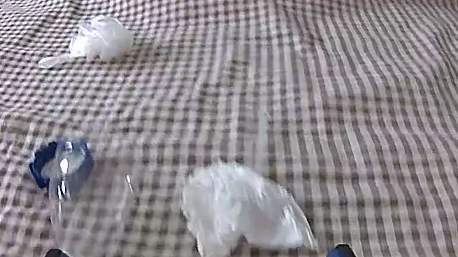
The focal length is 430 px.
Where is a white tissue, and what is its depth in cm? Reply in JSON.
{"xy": [239, 213], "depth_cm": 27.1}
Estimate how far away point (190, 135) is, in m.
0.362
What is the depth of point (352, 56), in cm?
44.0
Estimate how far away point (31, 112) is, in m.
0.400
